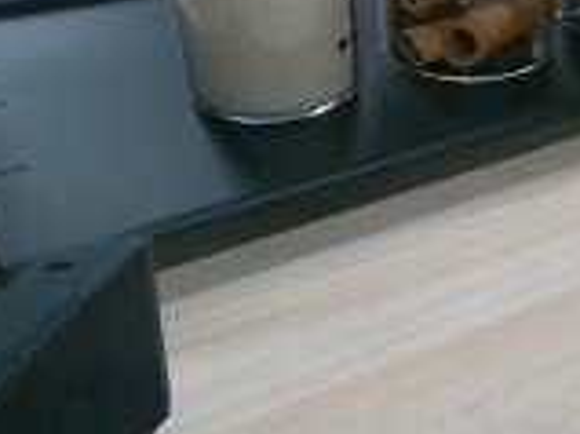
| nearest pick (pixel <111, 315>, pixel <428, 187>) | Pixel <111, 315>. |
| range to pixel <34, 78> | 32 cm. |
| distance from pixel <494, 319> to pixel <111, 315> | 13 cm. |
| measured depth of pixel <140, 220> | 23 cm. |
